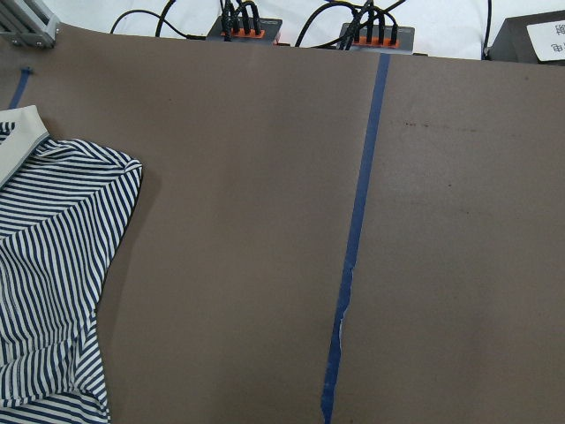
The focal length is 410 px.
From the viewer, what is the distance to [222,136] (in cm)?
41.6

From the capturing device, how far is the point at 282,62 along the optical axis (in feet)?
1.419

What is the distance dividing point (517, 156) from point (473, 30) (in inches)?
9.72

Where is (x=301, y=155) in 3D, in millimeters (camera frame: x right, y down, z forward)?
(17, -53, 397)

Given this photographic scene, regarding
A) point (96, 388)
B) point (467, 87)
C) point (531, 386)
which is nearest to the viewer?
point (531, 386)

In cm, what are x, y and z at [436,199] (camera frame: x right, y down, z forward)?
(13.7, -1.0, 36.6)

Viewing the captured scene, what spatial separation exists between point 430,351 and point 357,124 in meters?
0.214

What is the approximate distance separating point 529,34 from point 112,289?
504 mm

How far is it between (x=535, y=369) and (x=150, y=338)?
318mm

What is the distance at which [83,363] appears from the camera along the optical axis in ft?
1.178

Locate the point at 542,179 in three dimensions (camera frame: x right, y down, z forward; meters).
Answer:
(0.228, -0.027, 0.358)

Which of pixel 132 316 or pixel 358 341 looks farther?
pixel 132 316

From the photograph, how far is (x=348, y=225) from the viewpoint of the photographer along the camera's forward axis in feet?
1.213

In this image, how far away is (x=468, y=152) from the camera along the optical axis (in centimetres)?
37.5

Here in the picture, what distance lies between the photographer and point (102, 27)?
617 mm

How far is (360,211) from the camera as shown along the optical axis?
1.221 ft

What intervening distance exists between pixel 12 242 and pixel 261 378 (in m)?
0.284

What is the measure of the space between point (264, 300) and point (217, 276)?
4.9 centimetres

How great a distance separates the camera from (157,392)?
13.73 inches

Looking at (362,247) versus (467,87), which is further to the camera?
(467,87)

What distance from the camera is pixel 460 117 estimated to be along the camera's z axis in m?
0.386

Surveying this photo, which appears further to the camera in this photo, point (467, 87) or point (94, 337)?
point (467, 87)

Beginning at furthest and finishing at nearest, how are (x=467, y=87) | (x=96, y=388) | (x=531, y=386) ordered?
1. (x=467, y=87)
2. (x=96, y=388)
3. (x=531, y=386)
